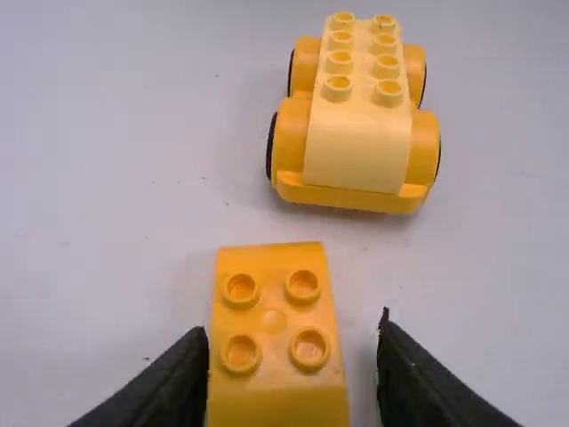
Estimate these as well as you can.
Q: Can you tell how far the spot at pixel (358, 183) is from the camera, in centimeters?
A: The distance between the lens and the spot at pixel (358, 183) is 11.2cm.
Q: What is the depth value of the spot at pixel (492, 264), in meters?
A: The z-distance from the camera to the spot at pixel (492, 264) is 0.121m.
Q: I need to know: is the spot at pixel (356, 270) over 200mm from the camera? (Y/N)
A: N.
